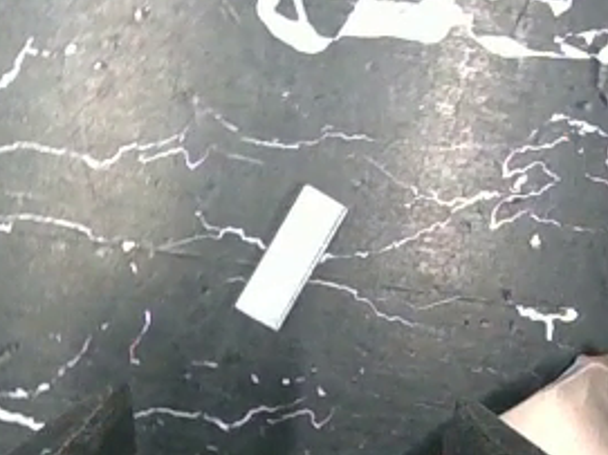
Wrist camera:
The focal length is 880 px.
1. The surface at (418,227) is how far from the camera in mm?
220 mm.
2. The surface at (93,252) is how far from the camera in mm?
211 mm.
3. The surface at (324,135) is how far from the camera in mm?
217 mm.
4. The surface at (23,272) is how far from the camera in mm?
209 mm.
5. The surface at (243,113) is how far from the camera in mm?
215 mm.
